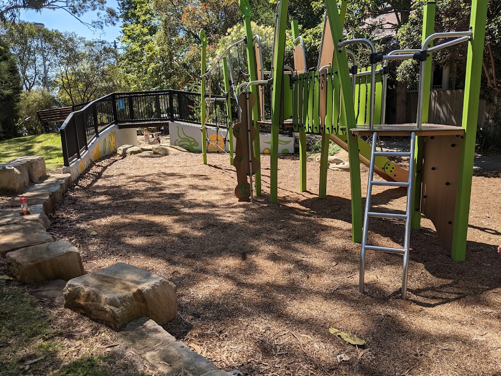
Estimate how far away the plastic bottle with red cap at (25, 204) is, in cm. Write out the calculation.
Opposite edges: (22, 194), (25, 214)
Real size ≈ 24.7 cm
Apparent size = √((25 - 22)² + (214 - 194)²) = 20 px
Focal length ≈ 400 px
Distance from the camera = focal length × real size / apparent size = 400 × 24.7 / 20 = 494.0 cm
